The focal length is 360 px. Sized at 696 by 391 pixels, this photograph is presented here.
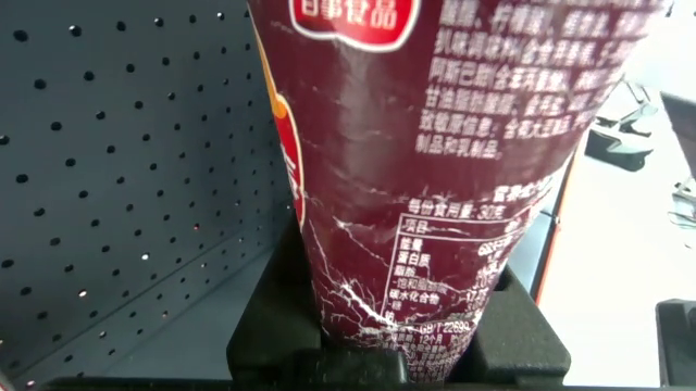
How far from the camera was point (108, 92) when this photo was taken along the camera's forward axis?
0.218 meters

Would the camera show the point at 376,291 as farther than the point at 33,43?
No

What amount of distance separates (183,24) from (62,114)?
98 millimetres

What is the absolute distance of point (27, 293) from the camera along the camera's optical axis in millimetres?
217

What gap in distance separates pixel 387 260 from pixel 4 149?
22.5cm

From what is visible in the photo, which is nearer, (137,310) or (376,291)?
(376,291)

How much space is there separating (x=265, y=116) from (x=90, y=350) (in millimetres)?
243

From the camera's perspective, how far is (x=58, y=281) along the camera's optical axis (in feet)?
0.753

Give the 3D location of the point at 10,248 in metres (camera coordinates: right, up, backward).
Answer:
(-0.192, -0.027, -0.199)

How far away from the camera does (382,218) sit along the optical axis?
0.169 ft

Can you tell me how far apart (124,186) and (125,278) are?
77 mm

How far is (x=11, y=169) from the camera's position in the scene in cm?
18.7

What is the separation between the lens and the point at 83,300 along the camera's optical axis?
9.82 inches

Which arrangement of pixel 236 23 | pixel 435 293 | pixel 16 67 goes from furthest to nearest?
pixel 236 23, pixel 16 67, pixel 435 293

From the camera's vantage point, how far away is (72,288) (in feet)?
0.788

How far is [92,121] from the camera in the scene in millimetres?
216

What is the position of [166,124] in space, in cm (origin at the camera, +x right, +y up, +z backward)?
(-13.5, 5.6, -26.2)

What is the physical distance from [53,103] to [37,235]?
0.259 feet

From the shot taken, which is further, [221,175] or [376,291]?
[221,175]

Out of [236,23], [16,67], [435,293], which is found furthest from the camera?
[236,23]

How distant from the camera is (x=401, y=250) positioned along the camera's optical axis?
0.179ft

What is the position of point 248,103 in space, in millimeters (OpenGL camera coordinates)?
(-92, 89, -327)

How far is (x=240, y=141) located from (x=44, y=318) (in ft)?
0.641
